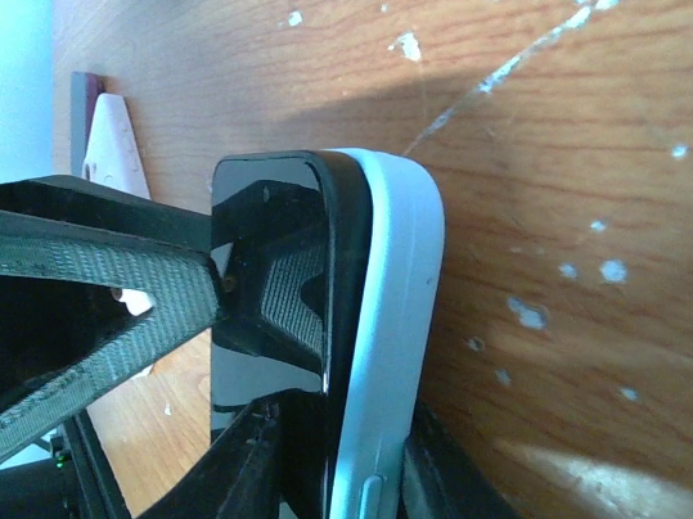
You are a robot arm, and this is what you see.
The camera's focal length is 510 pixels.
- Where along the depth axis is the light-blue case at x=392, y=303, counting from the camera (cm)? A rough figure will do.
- 7 centimetres from the camera.
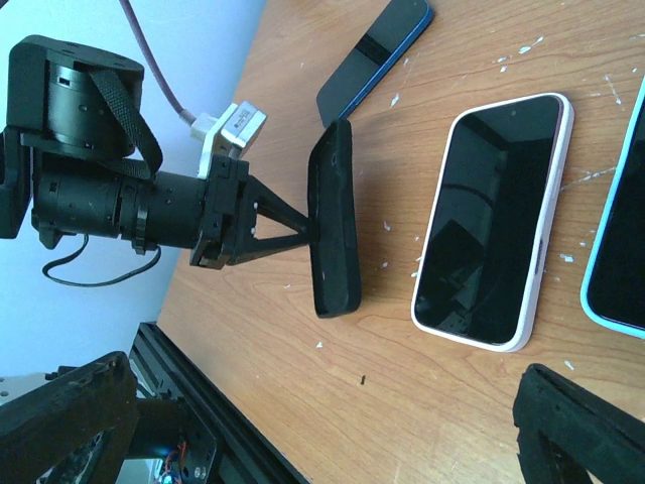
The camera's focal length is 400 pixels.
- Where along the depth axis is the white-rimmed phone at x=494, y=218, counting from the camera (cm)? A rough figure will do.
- 23 centimetres from the camera.
